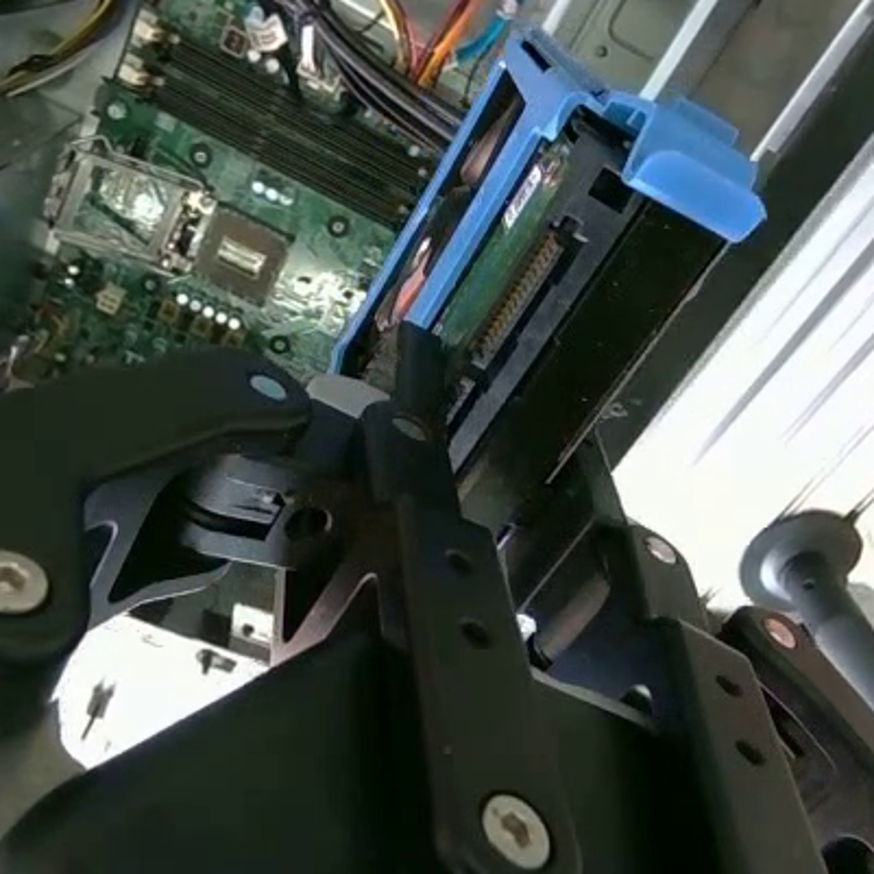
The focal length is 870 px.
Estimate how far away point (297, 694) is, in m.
0.076
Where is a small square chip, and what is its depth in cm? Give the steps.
Location: (240, 256)
Endpoints: (203, 237), (277, 274)
Apparent size = √((277 − 203)² + (274 − 237)²) = 83 px
Physical size ≈ 4.2 cm
Distance = focal length × physical size / apparent size = 870 × 4.2 / 83 = 44.0 cm
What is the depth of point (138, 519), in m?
0.096
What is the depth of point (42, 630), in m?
0.067
